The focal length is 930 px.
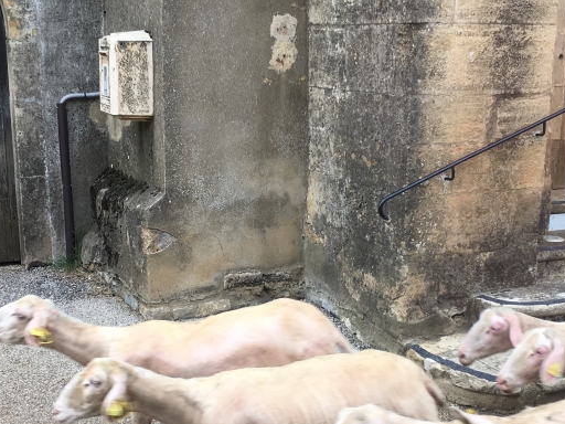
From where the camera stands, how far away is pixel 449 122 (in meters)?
5.58

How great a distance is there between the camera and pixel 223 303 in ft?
22.2

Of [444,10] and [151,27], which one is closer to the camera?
[444,10]

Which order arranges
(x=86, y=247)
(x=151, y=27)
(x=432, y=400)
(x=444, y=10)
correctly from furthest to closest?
1. (x=86, y=247)
2. (x=151, y=27)
3. (x=444, y=10)
4. (x=432, y=400)

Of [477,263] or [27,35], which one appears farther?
[27,35]

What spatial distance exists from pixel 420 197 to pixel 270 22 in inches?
70.0

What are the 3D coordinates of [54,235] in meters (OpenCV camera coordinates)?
(-1.88, 0.20, 7.71)

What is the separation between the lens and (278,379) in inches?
157

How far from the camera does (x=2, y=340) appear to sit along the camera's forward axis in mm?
4485

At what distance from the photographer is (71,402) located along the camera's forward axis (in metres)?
3.77

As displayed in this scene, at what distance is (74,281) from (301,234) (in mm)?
1909

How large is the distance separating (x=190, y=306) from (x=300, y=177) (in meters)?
1.24

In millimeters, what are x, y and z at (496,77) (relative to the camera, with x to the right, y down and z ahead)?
(1275, -797, 5619)

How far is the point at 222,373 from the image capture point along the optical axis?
4.12 m

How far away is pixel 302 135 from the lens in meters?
6.78

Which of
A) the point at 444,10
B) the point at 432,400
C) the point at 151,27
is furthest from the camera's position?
the point at 151,27

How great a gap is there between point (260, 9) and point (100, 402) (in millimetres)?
3533

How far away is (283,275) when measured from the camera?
6930 millimetres

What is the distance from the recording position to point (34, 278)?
7.47 m

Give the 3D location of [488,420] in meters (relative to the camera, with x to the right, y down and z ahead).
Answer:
(0.81, 0.81, 3.59)

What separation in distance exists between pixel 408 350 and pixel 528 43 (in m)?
1.98

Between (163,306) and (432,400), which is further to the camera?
(163,306)

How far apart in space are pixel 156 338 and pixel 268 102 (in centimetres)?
255
